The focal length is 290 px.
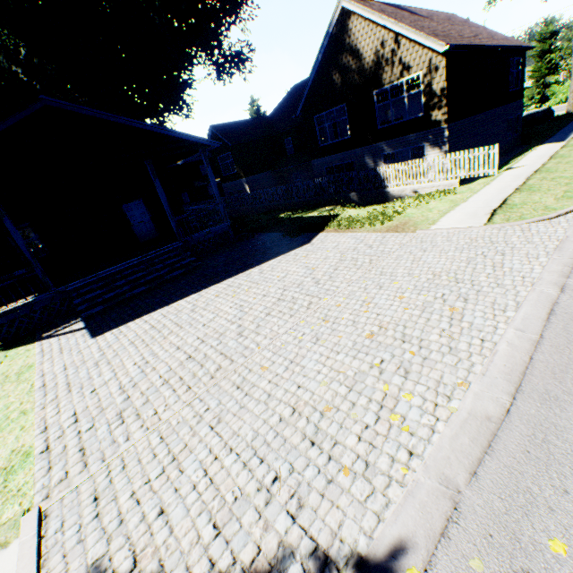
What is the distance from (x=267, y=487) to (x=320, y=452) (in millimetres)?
667

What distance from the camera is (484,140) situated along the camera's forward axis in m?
19.3

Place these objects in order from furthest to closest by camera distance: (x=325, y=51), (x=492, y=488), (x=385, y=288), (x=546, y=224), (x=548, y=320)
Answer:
(x=325, y=51), (x=546, y=224), (x=385, y=288), (x=548, y=320), (x=492, y=488)

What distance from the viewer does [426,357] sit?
4.05 m

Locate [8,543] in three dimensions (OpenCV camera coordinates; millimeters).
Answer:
(-3066, 2839, 3160)

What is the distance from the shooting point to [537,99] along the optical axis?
4056 cm

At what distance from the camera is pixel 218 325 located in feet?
22.2

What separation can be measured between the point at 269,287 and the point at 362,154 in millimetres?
15831

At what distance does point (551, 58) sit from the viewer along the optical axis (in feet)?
127

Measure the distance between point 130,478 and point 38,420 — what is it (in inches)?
122

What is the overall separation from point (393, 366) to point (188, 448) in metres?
2.97

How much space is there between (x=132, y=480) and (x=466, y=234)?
874 cm

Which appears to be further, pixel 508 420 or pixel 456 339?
pixel 456 339

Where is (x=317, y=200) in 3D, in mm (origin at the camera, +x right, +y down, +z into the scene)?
(2274, -6295, 21094)

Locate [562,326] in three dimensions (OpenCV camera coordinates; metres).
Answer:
(3.82, 0.55, 3.97)

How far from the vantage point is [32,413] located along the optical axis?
18.1 ft

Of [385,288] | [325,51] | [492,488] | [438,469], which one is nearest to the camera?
[492,488]

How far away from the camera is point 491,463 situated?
8.84 ft

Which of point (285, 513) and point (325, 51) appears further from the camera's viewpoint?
point (325, 51)

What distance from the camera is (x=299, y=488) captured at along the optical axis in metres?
2.92

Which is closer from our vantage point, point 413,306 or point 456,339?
point 456,339

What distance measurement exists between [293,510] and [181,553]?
43.1 inches

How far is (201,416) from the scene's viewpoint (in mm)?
4219
